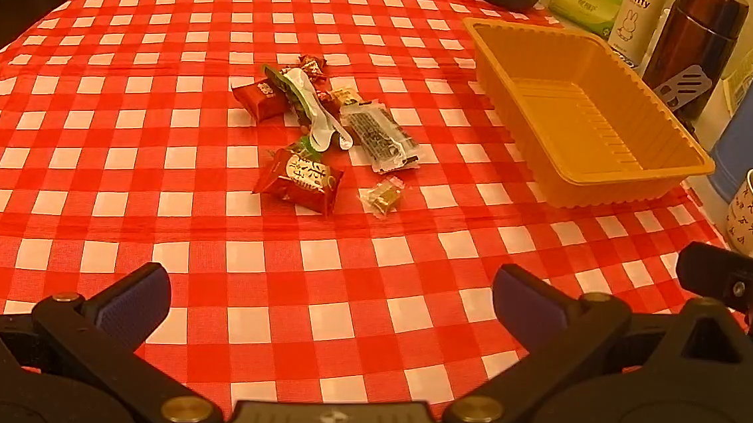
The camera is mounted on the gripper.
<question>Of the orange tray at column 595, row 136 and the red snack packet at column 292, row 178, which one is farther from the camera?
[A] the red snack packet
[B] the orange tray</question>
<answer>B</answer>
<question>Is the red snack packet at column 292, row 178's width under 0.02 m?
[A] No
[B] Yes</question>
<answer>A</answer>
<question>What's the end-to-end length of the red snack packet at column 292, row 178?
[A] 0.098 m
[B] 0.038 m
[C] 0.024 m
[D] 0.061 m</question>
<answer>D</answer>
